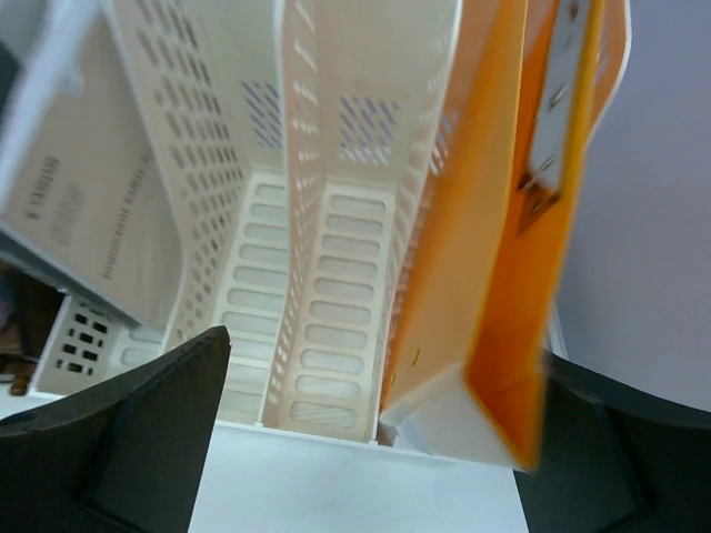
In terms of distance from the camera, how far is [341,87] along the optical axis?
318 millimetres

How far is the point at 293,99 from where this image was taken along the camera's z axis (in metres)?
0.24

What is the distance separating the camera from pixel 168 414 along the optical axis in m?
0.10

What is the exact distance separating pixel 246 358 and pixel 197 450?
0.29 m

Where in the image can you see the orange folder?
[489, 278]

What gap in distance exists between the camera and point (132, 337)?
399mm

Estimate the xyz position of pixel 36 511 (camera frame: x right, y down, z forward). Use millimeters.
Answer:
(-46, 34, 62)

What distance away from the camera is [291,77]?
231 millimetres

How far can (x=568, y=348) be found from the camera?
45.3 cm

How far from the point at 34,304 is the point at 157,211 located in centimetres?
11.1

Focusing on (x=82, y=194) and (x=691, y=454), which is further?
(x=82, y=194)

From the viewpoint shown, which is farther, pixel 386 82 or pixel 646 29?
pixel 646 29

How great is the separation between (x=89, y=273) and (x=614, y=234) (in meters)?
0.40

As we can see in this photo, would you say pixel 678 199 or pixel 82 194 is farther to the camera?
pixel 678 199

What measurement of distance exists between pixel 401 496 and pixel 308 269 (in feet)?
0.72

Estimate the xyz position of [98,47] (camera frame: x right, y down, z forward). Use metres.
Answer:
(-0.125, -0.105, 0.205)

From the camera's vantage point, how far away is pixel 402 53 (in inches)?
11.01

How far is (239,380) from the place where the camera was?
39.0 cm
